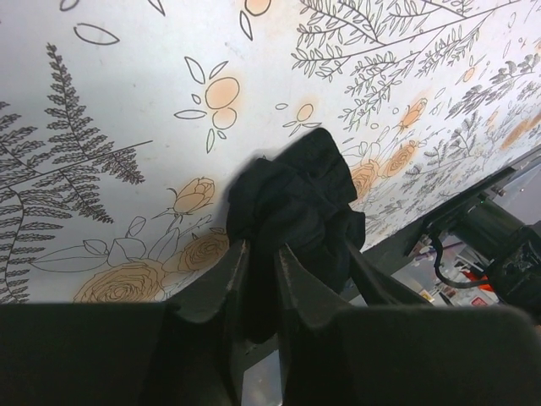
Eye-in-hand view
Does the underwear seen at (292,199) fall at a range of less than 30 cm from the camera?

yep

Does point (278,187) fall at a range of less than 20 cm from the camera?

yep

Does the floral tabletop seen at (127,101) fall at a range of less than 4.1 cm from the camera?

nope

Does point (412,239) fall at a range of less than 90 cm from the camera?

yep

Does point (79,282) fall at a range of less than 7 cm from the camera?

nope

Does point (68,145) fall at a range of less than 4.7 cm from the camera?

nope

